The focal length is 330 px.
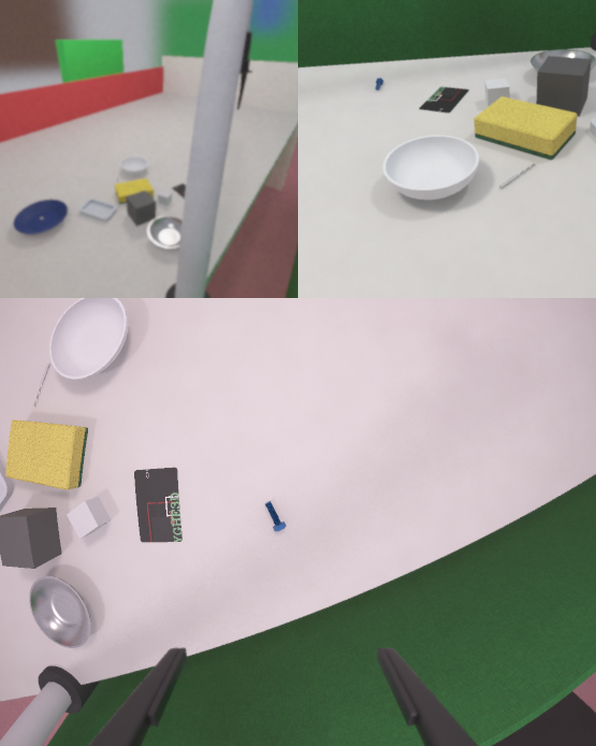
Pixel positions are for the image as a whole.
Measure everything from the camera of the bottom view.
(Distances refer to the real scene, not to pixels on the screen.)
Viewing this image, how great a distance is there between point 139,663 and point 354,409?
43.3cm

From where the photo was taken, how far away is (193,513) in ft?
1.17

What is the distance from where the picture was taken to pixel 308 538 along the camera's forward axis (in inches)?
14.63

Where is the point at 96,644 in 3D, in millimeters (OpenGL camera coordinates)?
(-289, -174, -383)

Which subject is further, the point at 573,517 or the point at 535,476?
the point at 573,517

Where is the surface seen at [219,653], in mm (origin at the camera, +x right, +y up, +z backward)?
(-193, -326, -746)

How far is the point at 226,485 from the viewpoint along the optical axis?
1.158 feet

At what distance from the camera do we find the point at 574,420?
0.36 m

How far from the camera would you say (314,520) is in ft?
1.21

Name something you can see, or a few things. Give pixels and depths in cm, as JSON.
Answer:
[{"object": "block", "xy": [88, 517], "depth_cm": 31.6}, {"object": "bowl", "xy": [88, 336], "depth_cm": 29.8}, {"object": "cube", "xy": [27, 536], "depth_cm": 28.5}, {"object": "bolt", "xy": [275, 517], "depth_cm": 35.5}, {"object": "card", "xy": [158, 505], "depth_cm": 35.1}, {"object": "sponge", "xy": [46, 454], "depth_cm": 29.8}]

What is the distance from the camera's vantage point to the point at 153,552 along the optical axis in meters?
0.36

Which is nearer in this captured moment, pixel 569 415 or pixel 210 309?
pixel 210 309

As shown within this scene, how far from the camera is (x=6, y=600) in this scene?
360mm

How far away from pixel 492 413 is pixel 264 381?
288 mm

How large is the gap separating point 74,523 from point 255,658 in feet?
1.63

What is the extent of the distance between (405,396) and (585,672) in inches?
17.18

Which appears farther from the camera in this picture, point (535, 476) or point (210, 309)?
point (535, 476)

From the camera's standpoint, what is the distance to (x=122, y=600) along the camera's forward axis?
1.220ft
